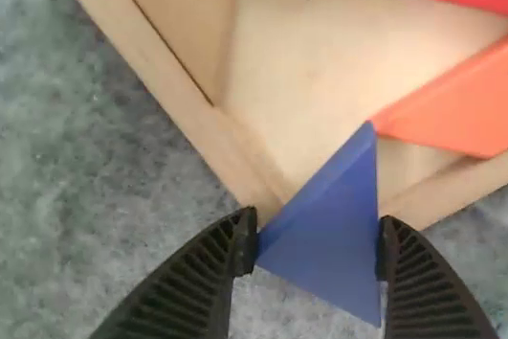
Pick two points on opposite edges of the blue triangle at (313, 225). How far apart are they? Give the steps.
True size ≈ 3.1 cm
Endpoints: (264, 227), (378, 224)
Size in pixels = √((378 - 264)² + (227 - 224)²) = 114 px
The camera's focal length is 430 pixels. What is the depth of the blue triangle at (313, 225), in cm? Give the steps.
Distance from the camera = focal length × true size / size in pixels = 430 × 3.1 / 114 = 11.7 cm
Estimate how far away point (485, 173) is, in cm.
11.8
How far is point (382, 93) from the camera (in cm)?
11.6
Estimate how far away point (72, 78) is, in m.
0.114
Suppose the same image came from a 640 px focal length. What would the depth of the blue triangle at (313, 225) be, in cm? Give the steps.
Distance from the camera = focal length × true size / size in pixels = 640 × 3.1 / 114 = 17.4 cm
